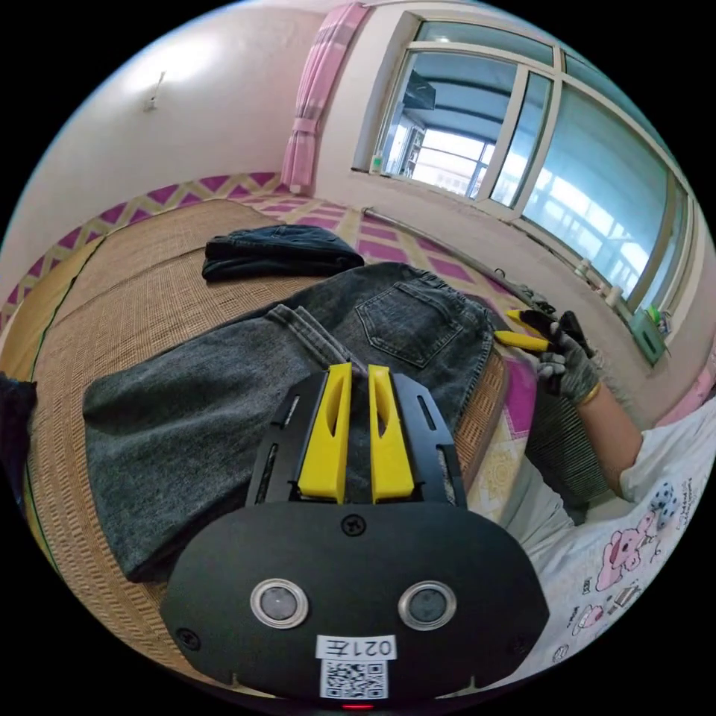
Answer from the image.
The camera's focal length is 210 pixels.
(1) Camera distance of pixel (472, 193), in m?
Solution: 0.902 m
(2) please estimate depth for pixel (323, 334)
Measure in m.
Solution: 0.305 m
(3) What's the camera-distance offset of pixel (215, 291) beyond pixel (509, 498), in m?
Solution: 0.149 m
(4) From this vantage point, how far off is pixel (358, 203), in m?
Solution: 1.267 m
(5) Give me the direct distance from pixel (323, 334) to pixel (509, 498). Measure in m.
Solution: 0.376 m
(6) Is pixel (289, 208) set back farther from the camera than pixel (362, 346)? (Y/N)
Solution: Y
